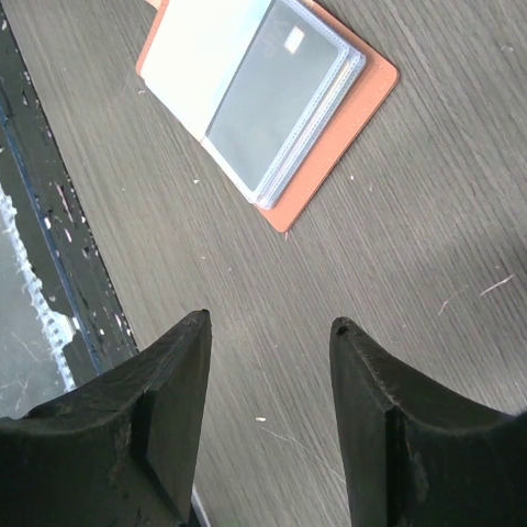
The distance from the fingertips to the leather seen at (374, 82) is 137 millimetres.
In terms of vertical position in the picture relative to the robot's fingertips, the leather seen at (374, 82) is further up.
